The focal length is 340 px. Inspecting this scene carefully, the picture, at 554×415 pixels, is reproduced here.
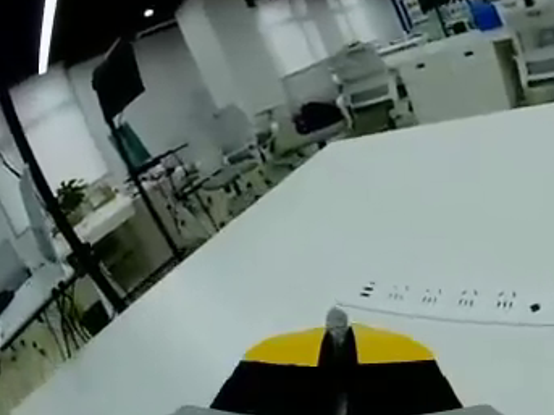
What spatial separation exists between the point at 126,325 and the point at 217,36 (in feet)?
13.512

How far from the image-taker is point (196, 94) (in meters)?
4.866

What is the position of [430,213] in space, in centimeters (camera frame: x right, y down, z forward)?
(22.8, 1.3, 47.7)

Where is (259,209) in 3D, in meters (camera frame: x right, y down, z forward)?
(-0.044, 0.004, 0.844)

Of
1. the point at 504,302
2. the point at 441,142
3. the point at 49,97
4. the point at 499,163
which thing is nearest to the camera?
the point at 504,302

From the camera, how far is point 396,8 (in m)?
4.991

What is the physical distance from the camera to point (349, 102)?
2.724m

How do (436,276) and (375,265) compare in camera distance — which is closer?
(436,276)

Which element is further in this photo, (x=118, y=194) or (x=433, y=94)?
(x=118, y=194)

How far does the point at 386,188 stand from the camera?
626 millimetres

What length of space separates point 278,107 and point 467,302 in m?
3.699

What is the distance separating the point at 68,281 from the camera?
2.115 ft

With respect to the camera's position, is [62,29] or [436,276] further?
[62,29]

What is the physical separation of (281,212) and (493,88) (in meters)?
2.085

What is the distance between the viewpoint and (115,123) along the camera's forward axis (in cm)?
193.2

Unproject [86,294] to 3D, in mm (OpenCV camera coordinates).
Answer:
(-1541, 718, 2378)

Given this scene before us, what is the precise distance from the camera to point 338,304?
0.406 metres

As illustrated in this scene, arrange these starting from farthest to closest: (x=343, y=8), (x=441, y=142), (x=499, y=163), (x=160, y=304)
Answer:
(x=343, y=8)
(x=441, y=142)
(x=160, y=304)
(x=499, y=163)

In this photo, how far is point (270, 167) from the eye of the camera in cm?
395.7

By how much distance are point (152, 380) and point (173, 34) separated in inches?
210.72

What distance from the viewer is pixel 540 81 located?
169.5 cm

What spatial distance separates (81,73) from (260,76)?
8.841 feet

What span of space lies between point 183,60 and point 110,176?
2039mm
